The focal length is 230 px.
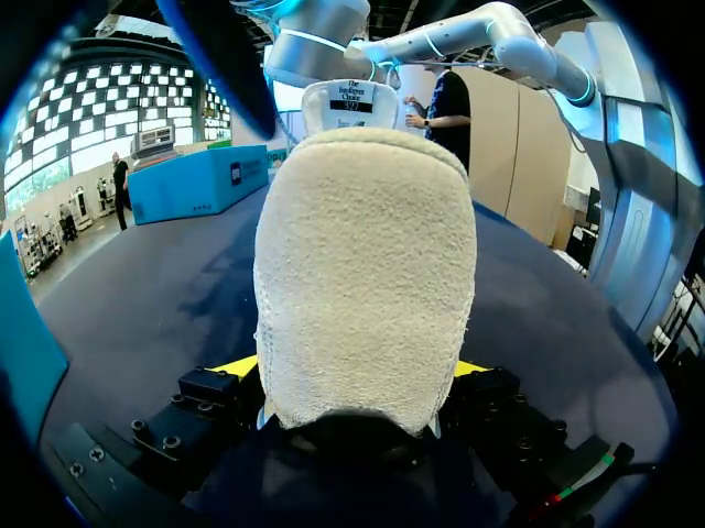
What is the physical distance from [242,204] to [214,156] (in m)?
0.14

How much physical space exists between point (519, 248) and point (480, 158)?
2.15m

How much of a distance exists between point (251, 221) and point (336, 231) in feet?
1.22

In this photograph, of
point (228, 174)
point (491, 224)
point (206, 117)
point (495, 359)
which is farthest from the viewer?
point (206, 117)

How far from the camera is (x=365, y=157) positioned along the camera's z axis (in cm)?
5.2

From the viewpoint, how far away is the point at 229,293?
0.644ft

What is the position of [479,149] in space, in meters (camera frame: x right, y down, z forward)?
(1.271, -1.188, 1.816)

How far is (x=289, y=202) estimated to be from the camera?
54 millimetres

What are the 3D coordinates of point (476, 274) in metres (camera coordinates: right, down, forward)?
(0.141, 0.006, 0.235)

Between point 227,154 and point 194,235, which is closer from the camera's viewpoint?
point 194,235

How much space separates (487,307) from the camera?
0.18m

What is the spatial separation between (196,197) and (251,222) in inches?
6.88

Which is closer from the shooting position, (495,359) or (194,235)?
(495,359)

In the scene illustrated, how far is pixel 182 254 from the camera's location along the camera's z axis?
0.869 ft

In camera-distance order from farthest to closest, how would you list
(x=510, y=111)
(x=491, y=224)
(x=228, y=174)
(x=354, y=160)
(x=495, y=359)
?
(x=510, y=111) → (x=228, y=174) → (x=491, y=224) → (x=495, y=359) → (x=354, y=160)

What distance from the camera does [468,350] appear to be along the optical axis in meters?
0.14

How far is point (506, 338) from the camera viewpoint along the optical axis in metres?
0.15

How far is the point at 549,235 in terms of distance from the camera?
6.985 feet

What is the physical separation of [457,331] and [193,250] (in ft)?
1.11

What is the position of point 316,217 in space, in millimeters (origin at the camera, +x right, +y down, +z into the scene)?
(-8, -12, 54)

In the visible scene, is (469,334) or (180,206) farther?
(180,206)

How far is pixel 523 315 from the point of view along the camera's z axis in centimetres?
17.1

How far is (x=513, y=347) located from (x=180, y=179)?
0.60 m
